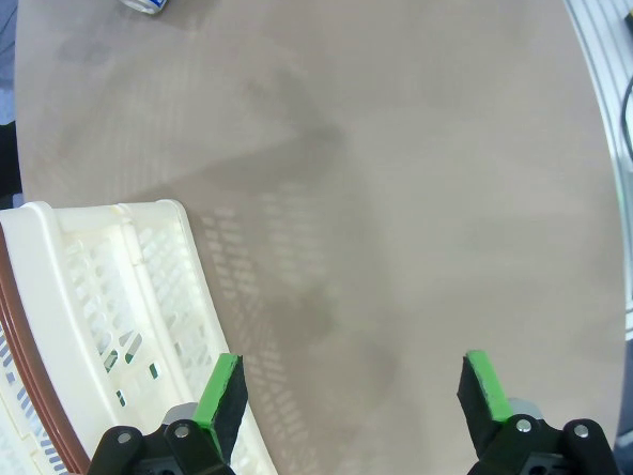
Q1. The surface at column 250, row 403 or the surface at column 224, row 385: which one is farther away from the camera? Answer in JSON.
A1. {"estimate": "surface at column 250, row 403"}

Q2. The surface at column 608, row 89 or the surface at column 271, row 231: which one is farther away from the camera? Answer in JSON.
A2. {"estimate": "surface at column 608, row 89"}

Q3. Estimate how far from the lens the surface at column 32, row 98 is. (in cm) Answer in JSON.
A3. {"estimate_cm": 34.0}

Q4. Work out how far the surface at column 438, row 414 is from the camera's viewpoint. (in cm) Answer in JSON.
A4. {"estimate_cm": 31.7}

Q5. I'd like the distance from the camera to the surface at column 456, row 264. (in cm) Answer in JSON.
A5. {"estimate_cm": 30.3}

Q6. In the actual world, the surface at column 608, row 89 is how far from the surface at column 438, row 414 in cm? Answer in JSON.
A6. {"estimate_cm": 46.2}

